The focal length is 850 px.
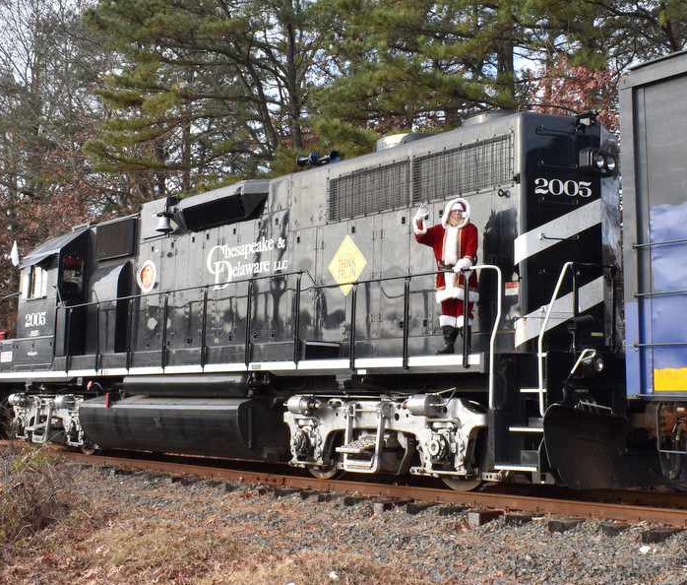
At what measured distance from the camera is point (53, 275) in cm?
1487

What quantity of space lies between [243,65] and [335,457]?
47.7 feet

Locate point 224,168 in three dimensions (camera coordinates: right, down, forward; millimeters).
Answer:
(-3190, -3341, 23066)

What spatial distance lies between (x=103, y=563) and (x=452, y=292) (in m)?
3.80

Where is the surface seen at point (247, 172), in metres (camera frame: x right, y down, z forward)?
(-2.40, -3.01, 21.45)

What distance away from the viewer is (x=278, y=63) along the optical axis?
2204cm

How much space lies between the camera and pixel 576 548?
6155mm

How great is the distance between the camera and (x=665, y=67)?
254 inches

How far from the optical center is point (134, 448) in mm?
12542

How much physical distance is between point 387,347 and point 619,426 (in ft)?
8.32

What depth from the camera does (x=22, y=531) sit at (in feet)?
22.3

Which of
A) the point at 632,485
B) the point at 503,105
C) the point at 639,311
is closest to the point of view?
the point at 639,311

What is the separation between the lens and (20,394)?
16.0m

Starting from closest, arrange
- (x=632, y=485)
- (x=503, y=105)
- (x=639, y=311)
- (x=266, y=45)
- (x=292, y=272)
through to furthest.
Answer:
(x=639, y=311), (x=632, y=485), (x=292, y=272), (x=503, y=105), (x=266, y=45)

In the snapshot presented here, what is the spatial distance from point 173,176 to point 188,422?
14.0 m

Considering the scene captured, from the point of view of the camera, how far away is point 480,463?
824 cm

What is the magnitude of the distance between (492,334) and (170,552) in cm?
334

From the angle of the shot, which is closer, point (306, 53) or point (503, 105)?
point (503, 105)

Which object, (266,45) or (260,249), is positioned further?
(266,45)

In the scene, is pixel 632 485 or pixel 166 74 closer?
pixel 632 485

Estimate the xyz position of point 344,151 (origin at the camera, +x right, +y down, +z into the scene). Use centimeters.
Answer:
(3, -266, 1590)

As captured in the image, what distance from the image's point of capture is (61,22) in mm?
28679

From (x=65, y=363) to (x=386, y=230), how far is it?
7214mm
